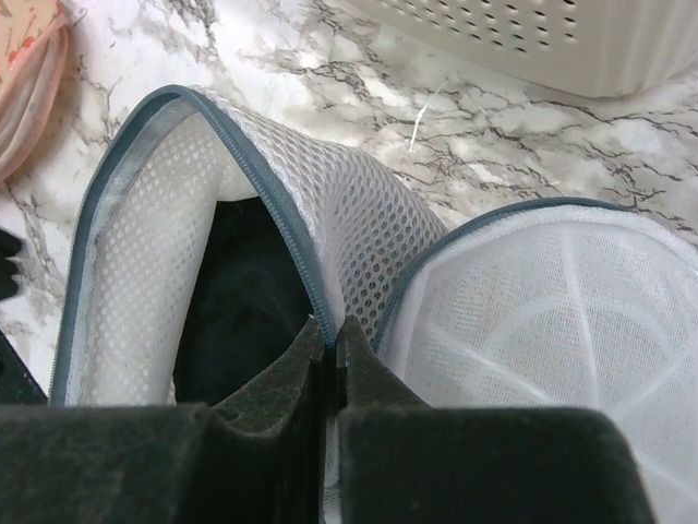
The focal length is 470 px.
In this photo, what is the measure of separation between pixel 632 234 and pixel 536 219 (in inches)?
1.53

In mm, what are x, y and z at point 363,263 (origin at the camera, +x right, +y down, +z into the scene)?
(5, 1, 155)

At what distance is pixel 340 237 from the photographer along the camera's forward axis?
14.4cm

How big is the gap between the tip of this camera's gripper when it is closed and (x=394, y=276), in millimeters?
32

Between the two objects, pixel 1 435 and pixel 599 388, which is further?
pixel 599 388

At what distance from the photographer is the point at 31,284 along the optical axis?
14.73 inches

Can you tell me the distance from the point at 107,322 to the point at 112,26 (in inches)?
11.25

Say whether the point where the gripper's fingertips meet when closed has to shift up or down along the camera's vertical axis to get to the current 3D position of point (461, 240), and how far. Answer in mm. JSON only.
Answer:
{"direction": "up", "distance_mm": 27}

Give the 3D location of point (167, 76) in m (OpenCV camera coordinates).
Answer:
(-0.128, -0.130, 0.334)

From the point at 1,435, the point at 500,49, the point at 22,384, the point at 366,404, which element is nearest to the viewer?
the point at 1,435

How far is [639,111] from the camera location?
20.5 cm

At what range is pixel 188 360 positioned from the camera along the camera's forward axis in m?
0.21

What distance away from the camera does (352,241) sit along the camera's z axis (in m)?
0.15

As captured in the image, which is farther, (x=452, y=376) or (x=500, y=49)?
(x=500, y=49)

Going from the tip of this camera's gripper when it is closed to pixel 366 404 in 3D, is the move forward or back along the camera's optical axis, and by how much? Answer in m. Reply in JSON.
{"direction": "back", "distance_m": 0.070}

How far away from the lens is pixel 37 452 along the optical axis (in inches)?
1.27

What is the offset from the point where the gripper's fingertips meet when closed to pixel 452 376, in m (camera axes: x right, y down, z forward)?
(0.043, 0.023, 0.024)

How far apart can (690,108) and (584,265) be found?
0.293 feet

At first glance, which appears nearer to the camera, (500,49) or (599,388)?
(599,388)

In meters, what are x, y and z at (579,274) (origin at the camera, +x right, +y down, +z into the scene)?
(0.088, 0.005, 0.177)

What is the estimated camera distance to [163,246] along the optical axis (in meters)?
0.18

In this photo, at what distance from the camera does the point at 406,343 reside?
0.17 m

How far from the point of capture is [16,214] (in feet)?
1.29

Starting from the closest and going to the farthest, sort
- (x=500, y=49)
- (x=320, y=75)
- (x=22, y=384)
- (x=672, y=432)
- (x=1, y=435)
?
(x=1, y=435) < (x=672, y=432) < (x=500, y=49) < (x=320, y=75) < (x=22, y=384)

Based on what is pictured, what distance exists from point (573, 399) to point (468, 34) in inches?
6.09

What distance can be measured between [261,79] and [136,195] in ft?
0.50

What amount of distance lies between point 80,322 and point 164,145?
0.08m
